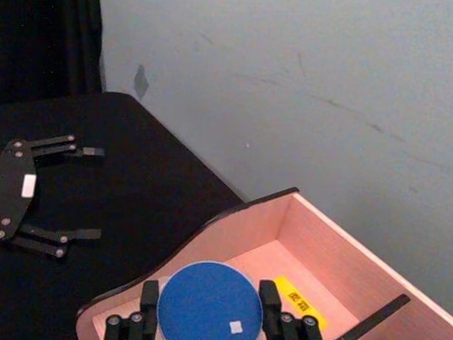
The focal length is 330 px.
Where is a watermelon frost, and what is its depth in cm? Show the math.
Position in the image: (209, 318)
Edge pixels: (158, 311), (261, 311)
Apparent size = 261 - 158 = 103 px
Real size ≈ 4.7 cm
Depth = focal length · real size / apparent size = 330 · 4.7 / 103 = 15.1 cm
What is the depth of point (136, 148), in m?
0.57
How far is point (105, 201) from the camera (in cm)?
45.1
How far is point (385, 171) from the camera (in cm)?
29.8
